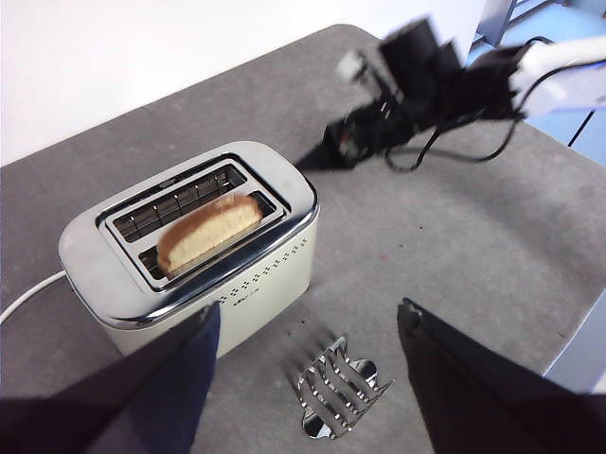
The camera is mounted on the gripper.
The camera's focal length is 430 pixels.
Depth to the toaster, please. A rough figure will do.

17 in.

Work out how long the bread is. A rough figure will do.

4 in.

